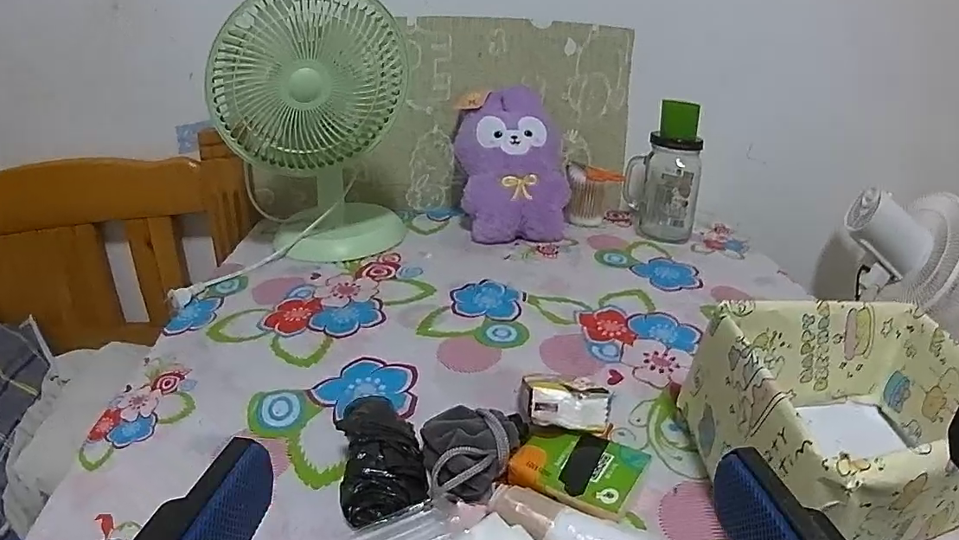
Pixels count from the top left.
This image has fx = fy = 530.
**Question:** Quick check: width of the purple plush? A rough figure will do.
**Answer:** 12 cm

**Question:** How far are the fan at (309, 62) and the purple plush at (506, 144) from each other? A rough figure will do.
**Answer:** 27 cm

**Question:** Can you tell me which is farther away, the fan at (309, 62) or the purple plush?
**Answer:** the purple plush

